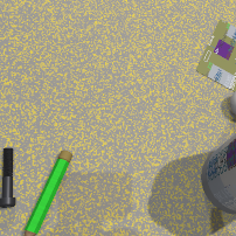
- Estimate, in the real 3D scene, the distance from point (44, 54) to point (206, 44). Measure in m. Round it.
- 0.18 m
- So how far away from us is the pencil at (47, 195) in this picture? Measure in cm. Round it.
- 29 cm
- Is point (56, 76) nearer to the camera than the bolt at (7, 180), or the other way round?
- the bolt at (7, 180)
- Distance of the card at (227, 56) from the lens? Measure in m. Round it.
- 0.39 m
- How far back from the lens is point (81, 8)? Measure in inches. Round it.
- 15 in
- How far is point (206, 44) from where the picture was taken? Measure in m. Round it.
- 0.39 m
